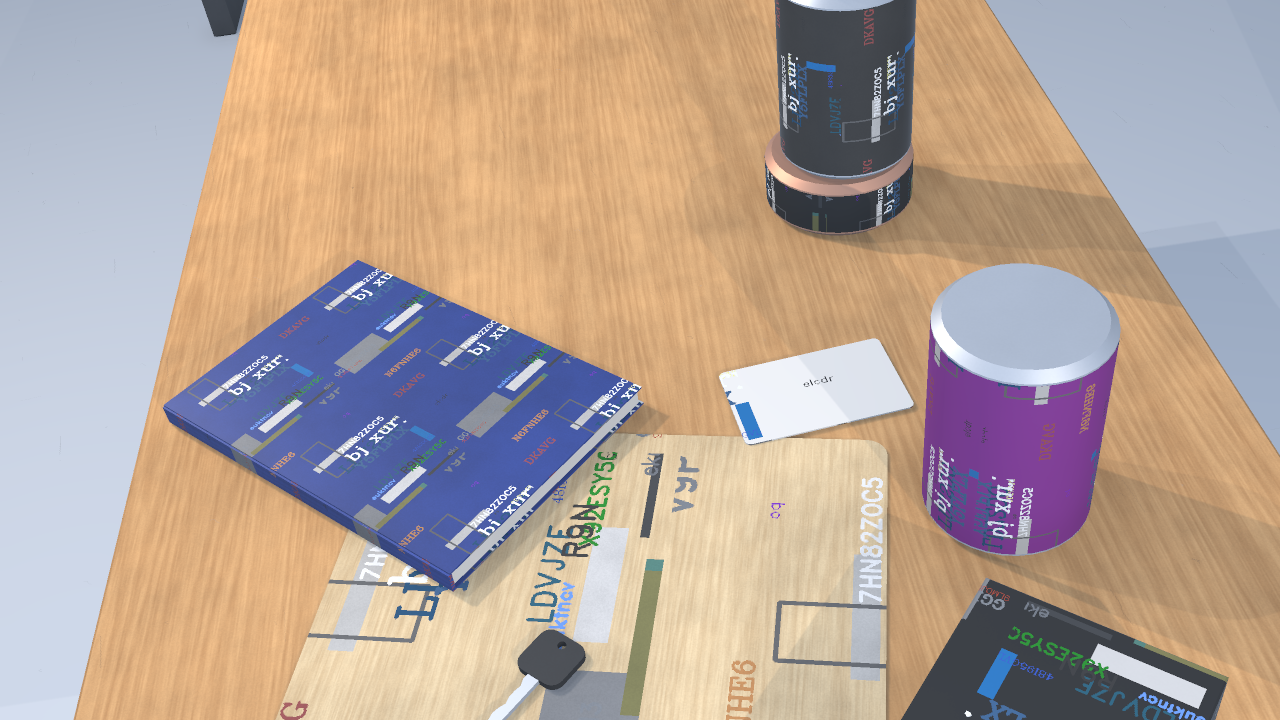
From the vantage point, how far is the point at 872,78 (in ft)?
2.327

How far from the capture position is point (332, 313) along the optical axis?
749 millimetres

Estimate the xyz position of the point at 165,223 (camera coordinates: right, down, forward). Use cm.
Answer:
(-76.7, -22.1, 219.0)

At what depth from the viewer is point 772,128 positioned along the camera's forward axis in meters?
0.865

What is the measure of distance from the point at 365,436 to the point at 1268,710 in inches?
16.50

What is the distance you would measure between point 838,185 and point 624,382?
17.4 centimetres

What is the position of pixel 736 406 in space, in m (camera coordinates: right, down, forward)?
(0.048, 0.023, 0.677)

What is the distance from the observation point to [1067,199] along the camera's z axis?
2.552ft

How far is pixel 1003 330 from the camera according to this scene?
538mm

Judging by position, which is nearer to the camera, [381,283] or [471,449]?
[471,449]

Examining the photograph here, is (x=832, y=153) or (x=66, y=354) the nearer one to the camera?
(x=832, y=153)

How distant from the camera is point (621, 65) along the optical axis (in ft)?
3.098

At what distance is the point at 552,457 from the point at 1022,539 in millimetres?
219

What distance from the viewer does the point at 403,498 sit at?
639mm

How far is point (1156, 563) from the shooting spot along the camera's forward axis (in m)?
0.582

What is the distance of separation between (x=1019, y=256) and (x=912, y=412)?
137 millimetres

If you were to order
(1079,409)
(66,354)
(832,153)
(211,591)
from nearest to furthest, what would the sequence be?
1. (1079,409)
2. (211,591)
3. (832,153)
4. (66,354)
